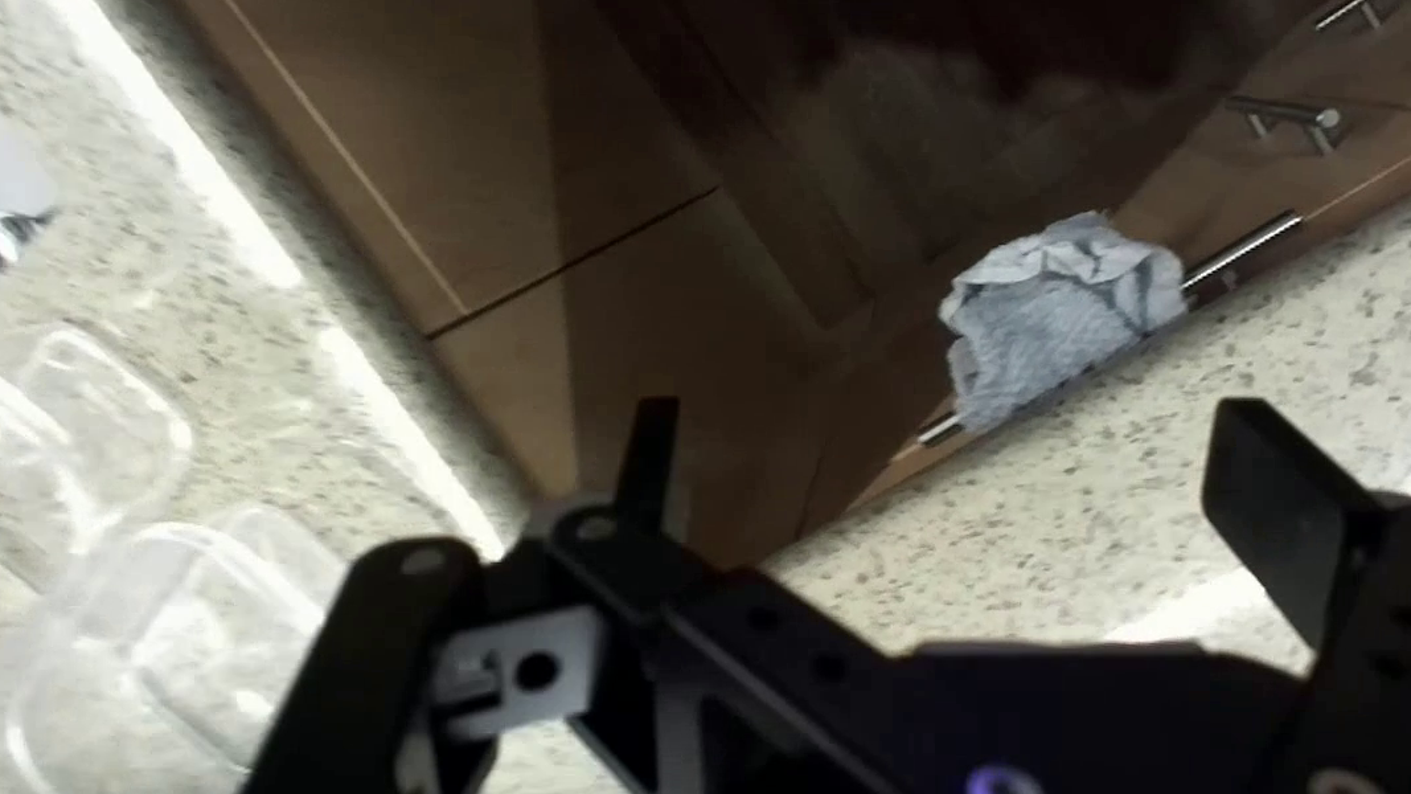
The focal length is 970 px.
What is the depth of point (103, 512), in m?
0.50
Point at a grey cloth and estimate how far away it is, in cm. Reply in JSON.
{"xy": [1074, 290], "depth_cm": 47.1}
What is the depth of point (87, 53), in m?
0.44
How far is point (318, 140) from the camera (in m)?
0.53
